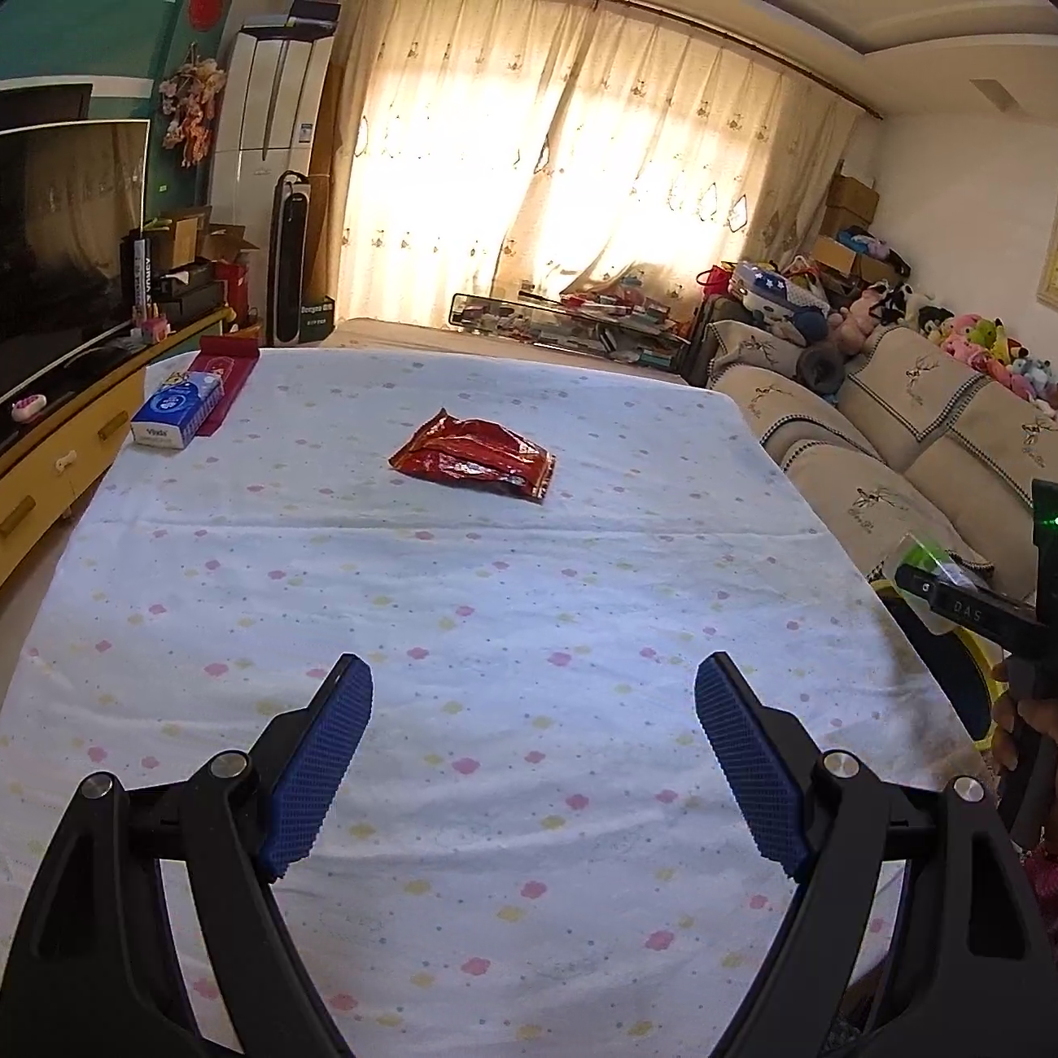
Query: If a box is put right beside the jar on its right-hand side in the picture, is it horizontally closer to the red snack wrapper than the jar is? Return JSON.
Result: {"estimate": "no"}
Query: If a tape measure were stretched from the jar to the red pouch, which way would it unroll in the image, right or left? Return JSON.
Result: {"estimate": "left"}
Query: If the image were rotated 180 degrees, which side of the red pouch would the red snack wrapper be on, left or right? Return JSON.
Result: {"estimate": "left"}
